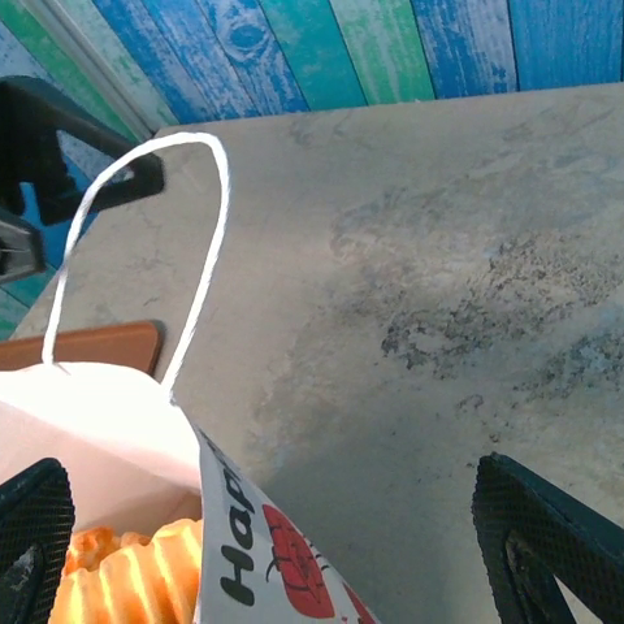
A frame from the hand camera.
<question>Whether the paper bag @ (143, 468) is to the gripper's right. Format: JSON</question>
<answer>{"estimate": false}</answer>
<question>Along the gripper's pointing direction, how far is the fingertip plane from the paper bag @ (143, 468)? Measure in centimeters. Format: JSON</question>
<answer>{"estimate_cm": 15.0}</answer>
